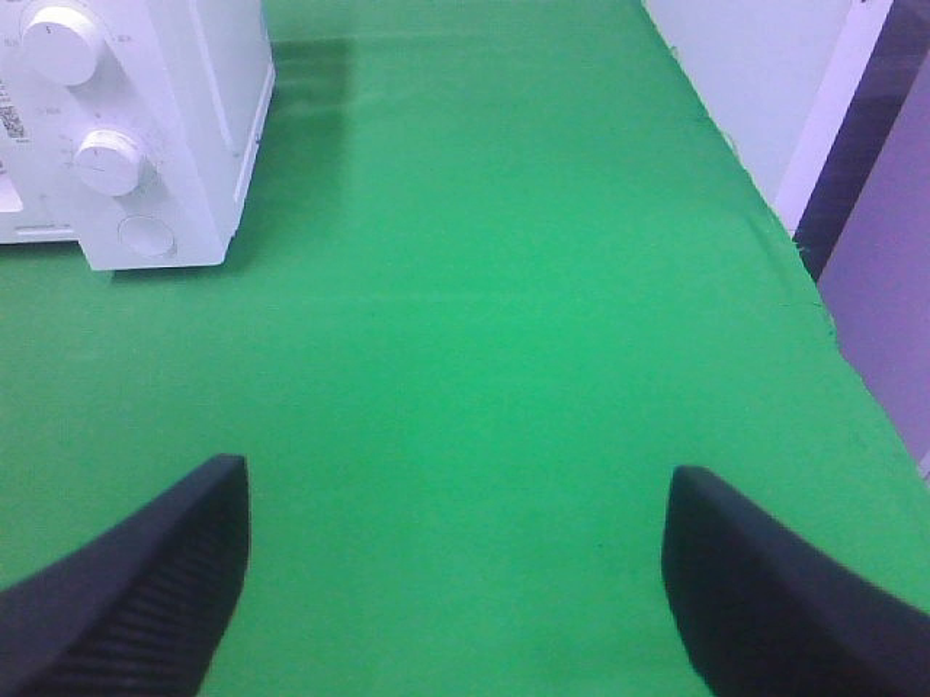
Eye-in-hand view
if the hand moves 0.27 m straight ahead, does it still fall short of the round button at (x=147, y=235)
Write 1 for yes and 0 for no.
1
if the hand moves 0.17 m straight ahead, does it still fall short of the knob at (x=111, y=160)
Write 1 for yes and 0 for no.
1
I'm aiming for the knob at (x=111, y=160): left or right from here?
Left.
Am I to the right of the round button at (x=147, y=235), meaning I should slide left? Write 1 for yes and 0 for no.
1
